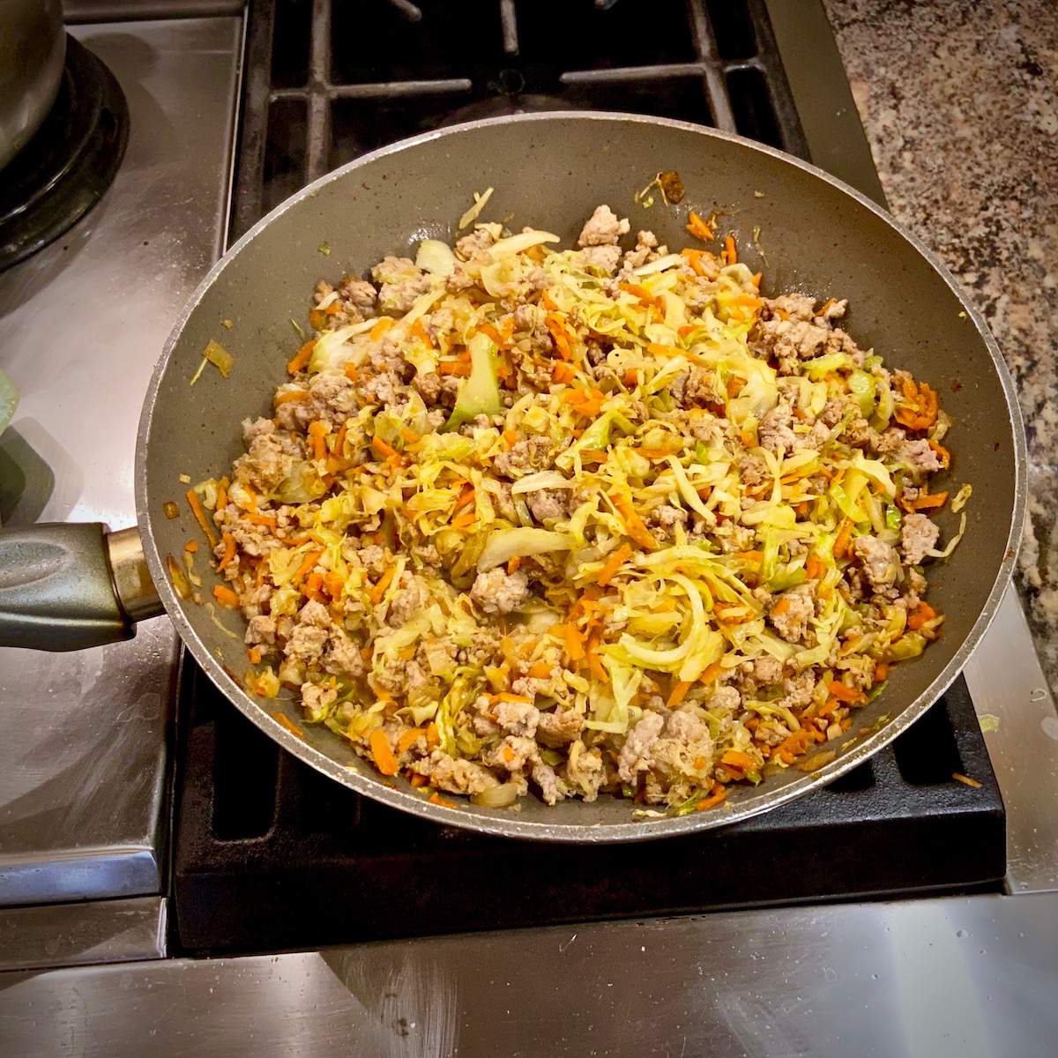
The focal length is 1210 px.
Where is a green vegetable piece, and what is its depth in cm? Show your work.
Location: (477, 384)
Edges: (457, 428), (488, 338)
Size in the image = √((488 − 457)² + (428 − 338)²) = 95 px
True size ≈ 3.6 cm
Distance from the camera = focal length × true size ÷ size in the image = 1210 × 3.6 ÷ 95 = 45.9 cm
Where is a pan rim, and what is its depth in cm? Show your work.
Location: (548, 827)
Edges: (148, 555), (1024, 517)
Size in the image = √((1024 − 148)² + (555 − 517)²) = 877 px
True size ≈ 26.8 cm
Distance from the camera = focal length × true size ÷ size in the image = 1210 × 26.8 ÷ 877 = 37.0 cm
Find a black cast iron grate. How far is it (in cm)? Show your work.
Location: (457, 878)
Edges: (178, 859), (1003, 834)
Size in the image = √((1003 − 178)² + (859 − 834)²) = 825 px
True size ≈ 28.5 cm
Distance from the camera = focal length × true size ÷ size in the image = 1210 × 28.5 ÷ 825 = 41.8 cm
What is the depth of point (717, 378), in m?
0.447
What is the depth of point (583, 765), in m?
0.393
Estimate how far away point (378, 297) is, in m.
0.492
